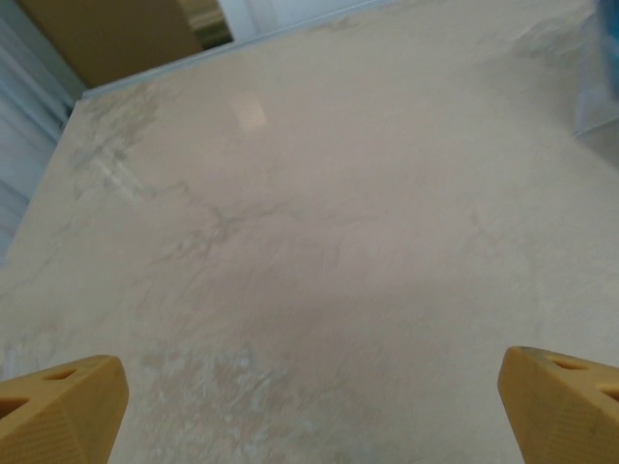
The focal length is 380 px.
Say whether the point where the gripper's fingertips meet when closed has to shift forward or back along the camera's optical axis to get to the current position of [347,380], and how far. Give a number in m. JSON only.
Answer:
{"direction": "forward", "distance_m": 0.095}

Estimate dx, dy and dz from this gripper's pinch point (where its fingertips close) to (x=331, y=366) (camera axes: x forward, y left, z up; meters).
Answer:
(0.101, -0.012, -0.037)

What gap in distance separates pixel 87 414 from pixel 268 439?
12.4 cm

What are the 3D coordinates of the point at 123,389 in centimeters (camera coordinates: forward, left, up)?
(9.5, 4.6, -4.1)

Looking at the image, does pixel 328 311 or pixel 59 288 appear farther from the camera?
pixel 59 288

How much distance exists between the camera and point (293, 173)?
0.933 feet

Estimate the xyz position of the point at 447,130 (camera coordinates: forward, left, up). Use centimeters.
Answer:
(26.7, -10.1, 7.0)

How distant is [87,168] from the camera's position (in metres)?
0.367

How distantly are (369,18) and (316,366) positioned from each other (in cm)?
35.0

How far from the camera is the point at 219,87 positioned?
38.8cm

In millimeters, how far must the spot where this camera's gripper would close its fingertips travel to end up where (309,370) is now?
110

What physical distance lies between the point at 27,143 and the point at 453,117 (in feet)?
1.522

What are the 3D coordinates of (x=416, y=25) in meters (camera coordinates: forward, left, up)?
(0.355, -0.105, 0.194)

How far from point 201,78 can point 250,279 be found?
27.1 centimetres

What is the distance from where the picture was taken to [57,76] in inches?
18.64

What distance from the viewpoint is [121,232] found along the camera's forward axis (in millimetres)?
299

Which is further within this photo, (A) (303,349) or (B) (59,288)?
(B) (59,288)

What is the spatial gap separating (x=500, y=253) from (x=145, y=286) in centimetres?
22.6

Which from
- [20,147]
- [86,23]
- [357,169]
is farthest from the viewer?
[86,23]

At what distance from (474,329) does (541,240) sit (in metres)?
0.064

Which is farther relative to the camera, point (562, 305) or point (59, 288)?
point (59, 288)

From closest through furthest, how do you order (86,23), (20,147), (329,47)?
(329,47), (20,147), (86,23)

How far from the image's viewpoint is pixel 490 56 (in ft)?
0.988

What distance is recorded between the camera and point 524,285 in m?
0.192

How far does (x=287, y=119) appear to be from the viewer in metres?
0.325

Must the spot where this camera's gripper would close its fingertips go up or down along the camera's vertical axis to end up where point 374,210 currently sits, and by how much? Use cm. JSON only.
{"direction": "up", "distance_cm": 4.7}

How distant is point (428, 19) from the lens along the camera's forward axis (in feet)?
1.167
